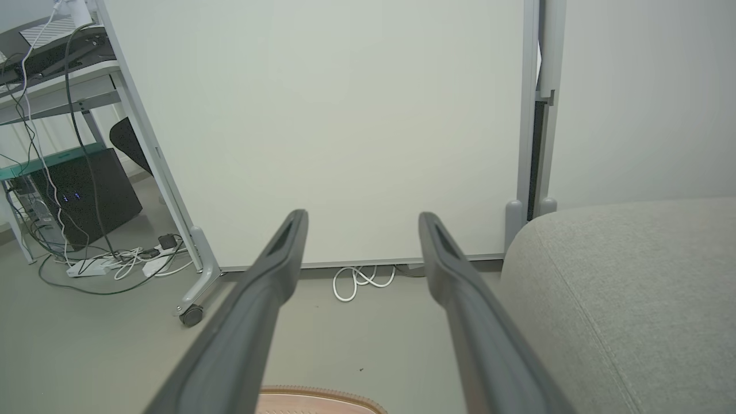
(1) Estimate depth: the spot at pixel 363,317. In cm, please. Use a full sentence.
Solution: The distance from the camera to the spot at pixel 363,317 is 76.3 centimetres.
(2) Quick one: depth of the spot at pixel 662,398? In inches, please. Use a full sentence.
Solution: From the viewpoint of this photo, the spot at pixel 662,398 is 7.5 inches away.
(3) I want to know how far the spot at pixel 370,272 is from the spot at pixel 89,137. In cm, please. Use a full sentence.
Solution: Measured in 3D, the distance from the spot at pixel 370,272 to the spot at pixel 89,137 is 205.5 centimetres.
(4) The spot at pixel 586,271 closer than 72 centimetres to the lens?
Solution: Yes
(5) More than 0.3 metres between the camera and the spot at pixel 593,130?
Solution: Yes
